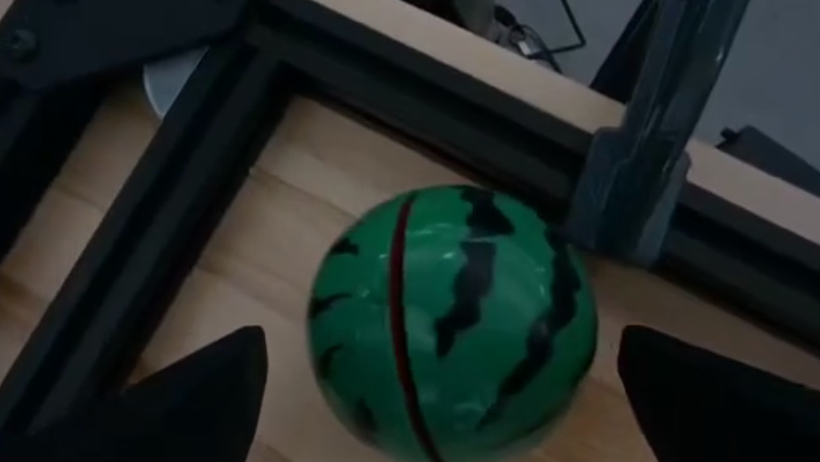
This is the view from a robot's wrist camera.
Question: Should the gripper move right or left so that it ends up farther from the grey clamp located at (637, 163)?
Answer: left

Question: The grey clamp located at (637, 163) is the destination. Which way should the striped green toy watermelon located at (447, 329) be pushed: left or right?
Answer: right

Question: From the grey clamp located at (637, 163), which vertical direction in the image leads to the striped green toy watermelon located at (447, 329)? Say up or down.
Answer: down

